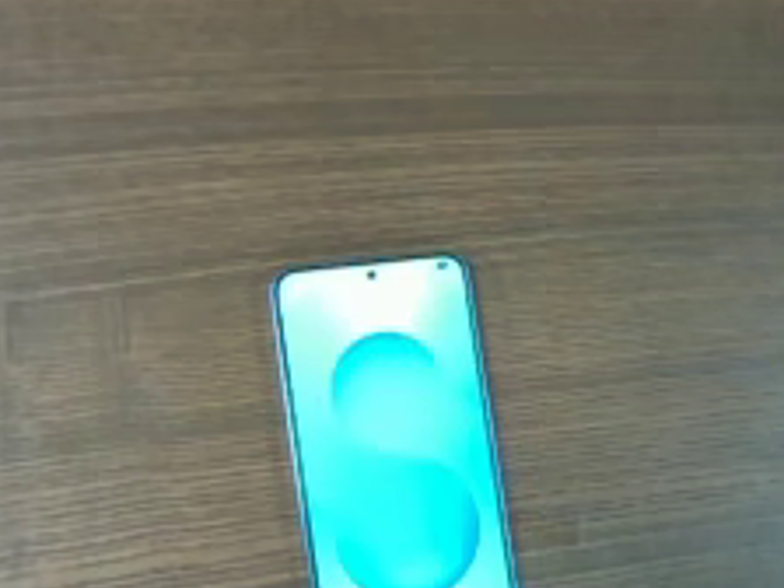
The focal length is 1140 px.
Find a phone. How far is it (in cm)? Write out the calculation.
Position in the image: (386, 393)
Edge pixels: (299, 485), (496, 455)
Span in the image = sqrt((496 - 299)**2 + (485 - 455)**2) = 199 px
Real span ~ 7.0 cm
Depth = focal length * real span / span in the image = 1140 * 7.0 / 199 = 40.1 cm
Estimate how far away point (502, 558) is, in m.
0.405
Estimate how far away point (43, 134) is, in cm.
37.9
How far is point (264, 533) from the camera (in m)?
0.387
